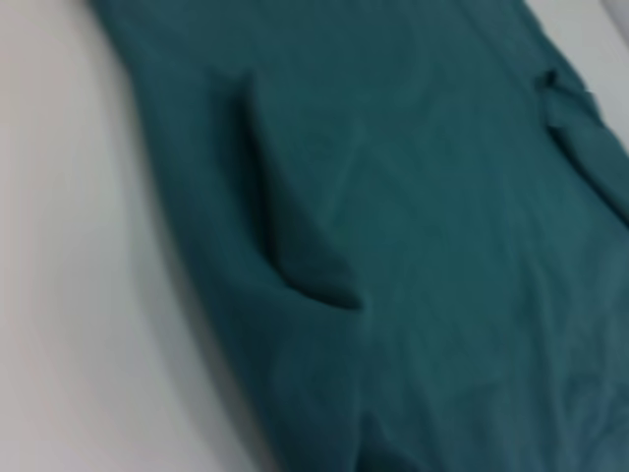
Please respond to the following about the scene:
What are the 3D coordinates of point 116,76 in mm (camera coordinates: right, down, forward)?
(-75, -65, 237)

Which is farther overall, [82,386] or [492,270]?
[492,270]

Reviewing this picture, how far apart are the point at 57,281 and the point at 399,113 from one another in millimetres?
233

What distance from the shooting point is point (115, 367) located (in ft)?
0.596

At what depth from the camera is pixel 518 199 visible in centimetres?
39.9

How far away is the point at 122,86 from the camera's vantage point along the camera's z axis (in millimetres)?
237

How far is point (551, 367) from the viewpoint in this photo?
1.065ft

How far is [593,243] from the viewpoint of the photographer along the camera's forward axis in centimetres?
44.2

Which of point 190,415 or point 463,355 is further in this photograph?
point 463,355

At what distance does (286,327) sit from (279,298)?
0.012m

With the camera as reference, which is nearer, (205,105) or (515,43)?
(205,105)

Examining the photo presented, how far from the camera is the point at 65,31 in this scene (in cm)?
23.2

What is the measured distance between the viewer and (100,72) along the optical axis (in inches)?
9.19

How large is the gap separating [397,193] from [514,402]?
0.118 meters

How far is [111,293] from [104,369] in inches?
0.98

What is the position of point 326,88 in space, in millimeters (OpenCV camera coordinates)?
(10, -81, 320)

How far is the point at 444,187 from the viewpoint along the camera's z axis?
13.68 inches
